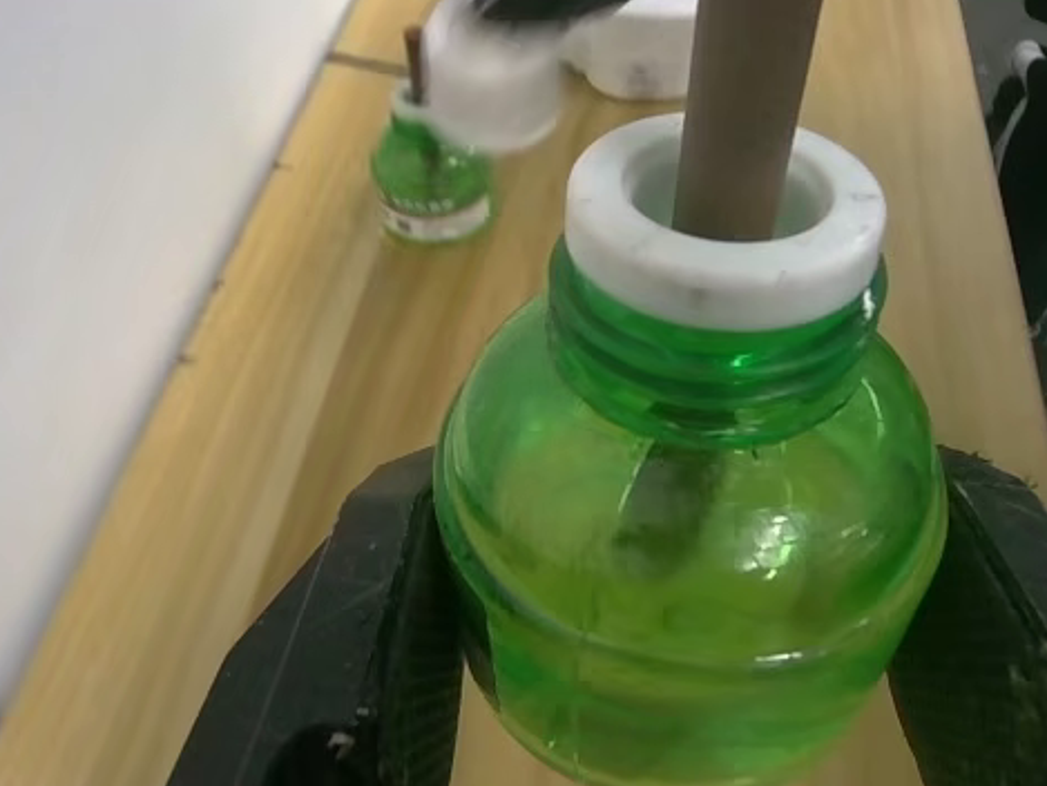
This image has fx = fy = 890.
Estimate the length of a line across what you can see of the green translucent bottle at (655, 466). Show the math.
True size ≈ 4.1 cm
Edges: (439, 513), (922, 410)
Apparent size = √((922 − 439)² + (513 − 410)²) = 494 px
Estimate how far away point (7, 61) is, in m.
0.204
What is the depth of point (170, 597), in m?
0.242
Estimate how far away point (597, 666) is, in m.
0.066
